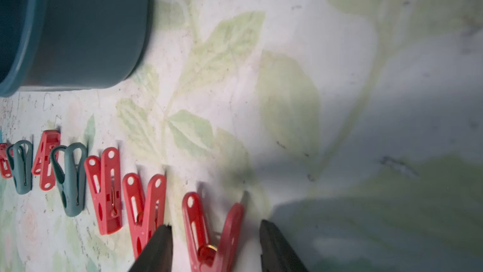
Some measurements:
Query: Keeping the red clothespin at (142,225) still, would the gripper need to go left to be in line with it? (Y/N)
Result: Y.
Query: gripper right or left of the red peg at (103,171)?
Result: right
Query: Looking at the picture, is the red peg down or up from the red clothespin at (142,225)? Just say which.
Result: up
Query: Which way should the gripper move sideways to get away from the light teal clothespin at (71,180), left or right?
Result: right
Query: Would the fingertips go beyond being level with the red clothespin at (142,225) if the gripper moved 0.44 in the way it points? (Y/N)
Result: N.
